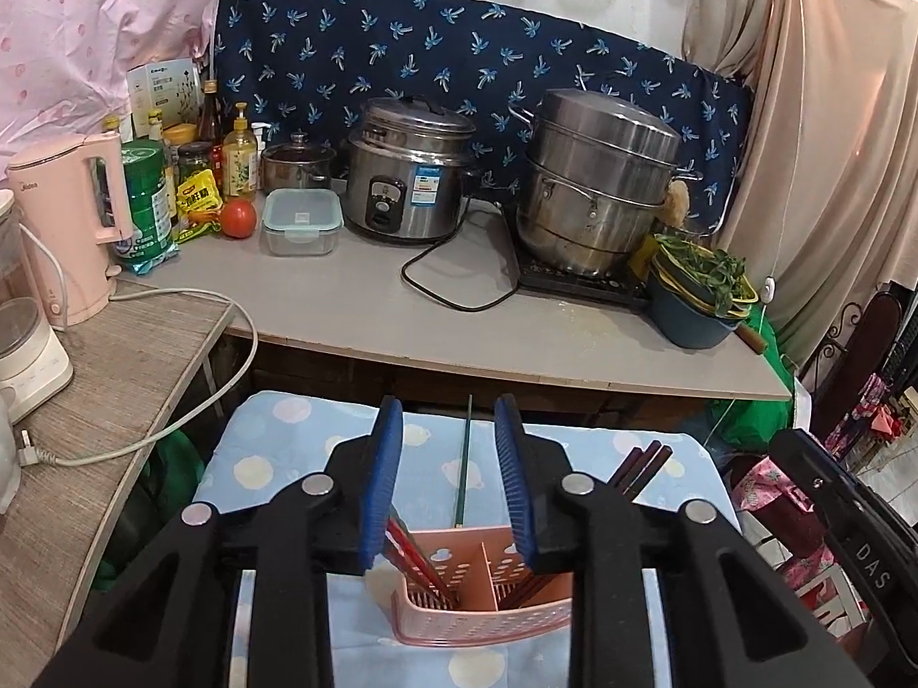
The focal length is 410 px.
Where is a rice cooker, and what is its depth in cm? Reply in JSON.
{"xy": [406, 178], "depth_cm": 72.4}
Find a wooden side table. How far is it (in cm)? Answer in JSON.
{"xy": [99, 394], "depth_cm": 33.7}
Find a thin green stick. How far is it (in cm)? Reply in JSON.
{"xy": [464, 460], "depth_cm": 46.6}
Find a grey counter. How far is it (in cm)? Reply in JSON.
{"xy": [380, 293], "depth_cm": 66.9}
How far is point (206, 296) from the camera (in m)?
0.531
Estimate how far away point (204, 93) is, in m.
0.735
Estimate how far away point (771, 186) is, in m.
0.814
